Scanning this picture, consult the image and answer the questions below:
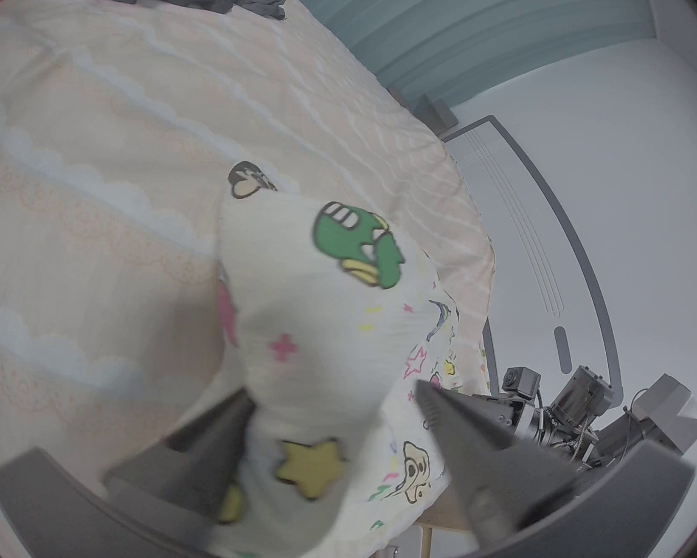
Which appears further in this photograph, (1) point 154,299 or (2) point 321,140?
(2) point 321,140

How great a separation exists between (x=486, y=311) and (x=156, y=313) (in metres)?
0.66

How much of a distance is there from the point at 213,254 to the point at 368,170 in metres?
0.27

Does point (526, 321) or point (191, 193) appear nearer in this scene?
point (191, 193)

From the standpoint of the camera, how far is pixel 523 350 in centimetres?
62.5

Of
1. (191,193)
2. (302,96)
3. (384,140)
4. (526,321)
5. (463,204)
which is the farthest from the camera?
(526,321)

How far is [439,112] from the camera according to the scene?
1.18 meters

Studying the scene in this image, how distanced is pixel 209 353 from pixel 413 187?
48.4 cm

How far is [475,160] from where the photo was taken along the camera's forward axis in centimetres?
97.0

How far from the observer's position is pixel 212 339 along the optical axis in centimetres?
9.6

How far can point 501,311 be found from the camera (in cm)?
72.4

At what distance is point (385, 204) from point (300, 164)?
15.6 cm

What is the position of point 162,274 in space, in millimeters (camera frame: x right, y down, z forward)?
(-87, -2, 83)

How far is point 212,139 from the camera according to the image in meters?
0.12

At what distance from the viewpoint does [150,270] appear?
0.259 feet

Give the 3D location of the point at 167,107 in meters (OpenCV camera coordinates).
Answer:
(-0.122, -0.116, 0.095)

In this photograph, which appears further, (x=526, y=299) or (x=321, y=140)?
(x=526, y=299)

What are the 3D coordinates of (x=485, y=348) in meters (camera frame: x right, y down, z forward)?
(0.496, 0.253, 0.706)

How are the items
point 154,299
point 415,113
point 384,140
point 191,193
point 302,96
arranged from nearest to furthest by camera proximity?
point 154,299 → point 191,193 → point 302,96 → point 384,140 → point 415,113

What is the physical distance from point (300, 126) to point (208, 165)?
136mm

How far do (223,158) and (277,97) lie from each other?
0.436 feet

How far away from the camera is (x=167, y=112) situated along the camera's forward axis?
0.312 feet

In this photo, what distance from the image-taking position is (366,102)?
0.46 meters
